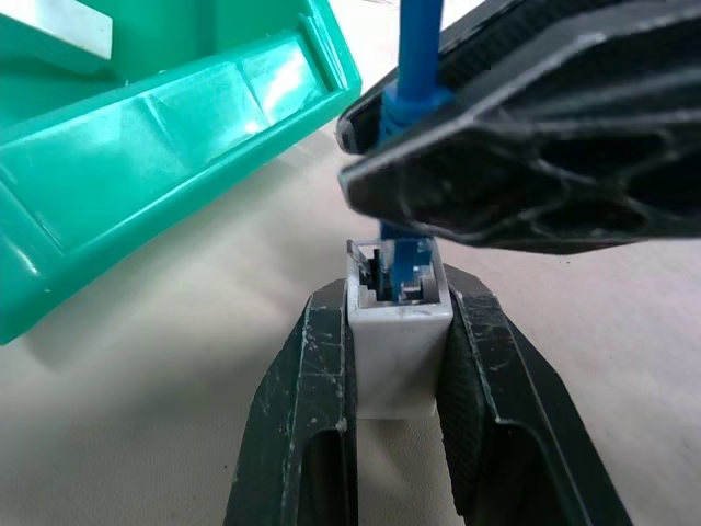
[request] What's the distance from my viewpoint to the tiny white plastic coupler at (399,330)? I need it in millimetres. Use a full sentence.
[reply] From the look of it, the tiny white plastic coupler at (399,330) is 72 mm from the camera.
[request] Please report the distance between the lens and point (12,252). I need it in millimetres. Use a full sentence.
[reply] The distance between the lens and point (12,252) is 61 mm.
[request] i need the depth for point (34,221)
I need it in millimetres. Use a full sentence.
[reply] Point (34,221) appears at a camera distance of 66 mm.
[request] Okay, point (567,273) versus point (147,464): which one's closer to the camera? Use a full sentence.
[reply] Looking at point (567,273) and point (147,464), the camera sits closer to point (147,464).
